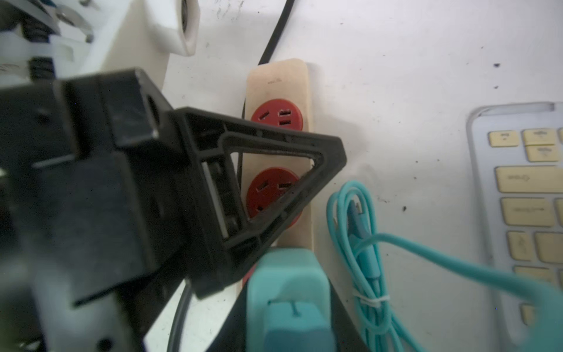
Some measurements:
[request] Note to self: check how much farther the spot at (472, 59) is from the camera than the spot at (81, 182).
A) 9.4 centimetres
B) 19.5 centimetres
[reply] A)
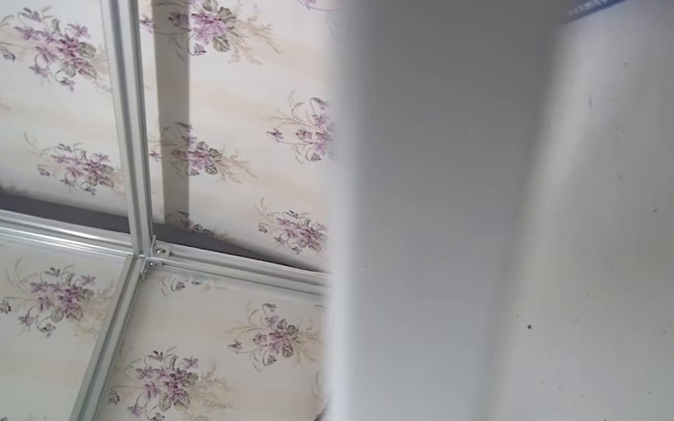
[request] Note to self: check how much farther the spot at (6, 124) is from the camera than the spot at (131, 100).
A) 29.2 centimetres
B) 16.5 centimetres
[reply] B)
